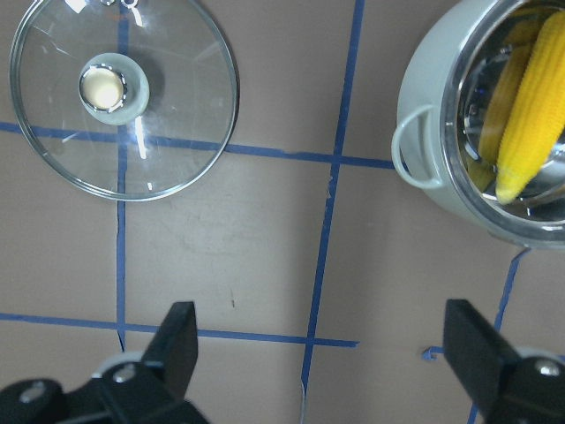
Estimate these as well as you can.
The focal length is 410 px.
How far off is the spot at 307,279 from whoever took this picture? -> That's 50.8 cm.
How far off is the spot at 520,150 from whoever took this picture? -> That's 38.3 cm.
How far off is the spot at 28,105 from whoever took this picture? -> That's 44.5 cm.
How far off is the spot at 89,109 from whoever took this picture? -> That's 40.5 cm.
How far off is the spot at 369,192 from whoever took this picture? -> That's 48.2 cm.
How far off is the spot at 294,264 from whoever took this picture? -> That's 50.3 cm.
